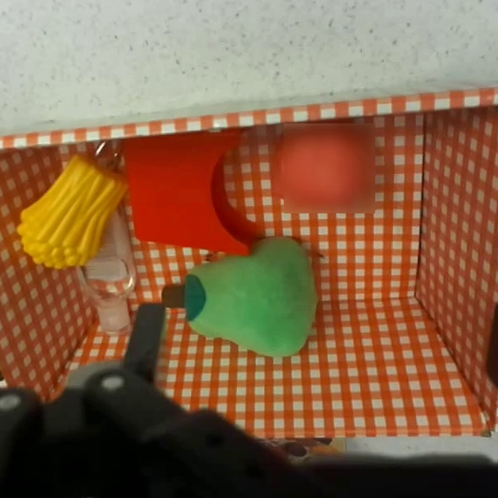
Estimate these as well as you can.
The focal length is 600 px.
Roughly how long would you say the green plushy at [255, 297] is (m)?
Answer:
0.079 m
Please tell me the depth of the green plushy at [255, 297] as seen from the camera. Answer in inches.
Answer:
12.9 in
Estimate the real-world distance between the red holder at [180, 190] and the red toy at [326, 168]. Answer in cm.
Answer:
8.0 cm
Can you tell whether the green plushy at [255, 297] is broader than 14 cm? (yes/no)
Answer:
No
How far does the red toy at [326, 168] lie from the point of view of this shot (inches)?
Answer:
11.4 in
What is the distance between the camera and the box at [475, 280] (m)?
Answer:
0.299 m
